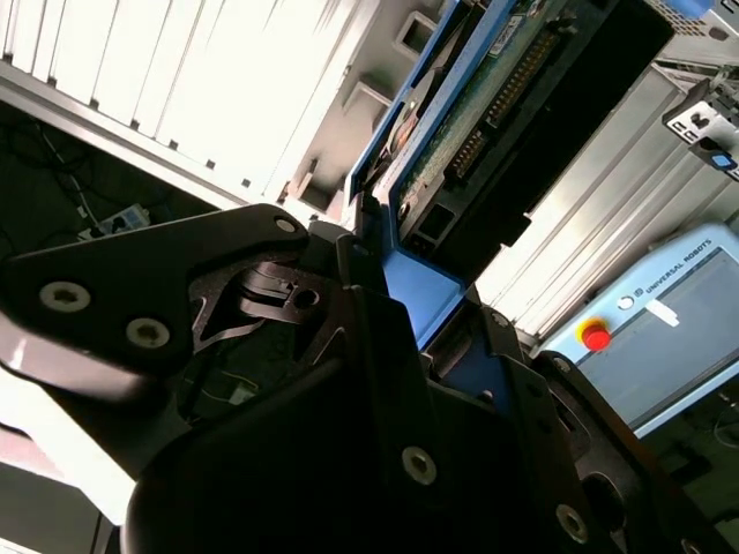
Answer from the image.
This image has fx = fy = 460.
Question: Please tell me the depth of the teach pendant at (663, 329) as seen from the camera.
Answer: 53.7 centimetres.

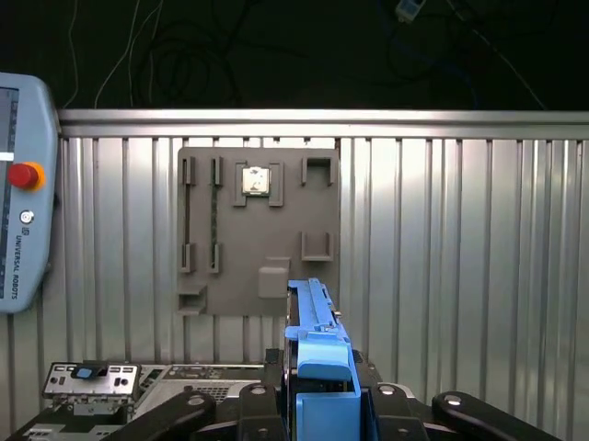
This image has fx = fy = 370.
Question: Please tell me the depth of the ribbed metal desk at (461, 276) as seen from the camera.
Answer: 48.1 centimetres.

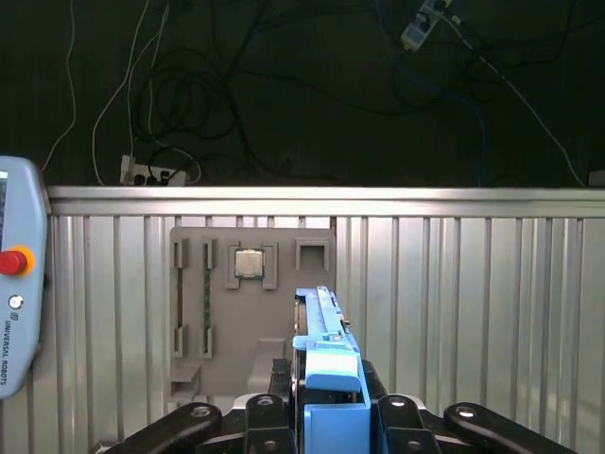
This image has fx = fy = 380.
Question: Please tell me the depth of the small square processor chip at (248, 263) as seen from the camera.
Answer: 46.0 centimetres.

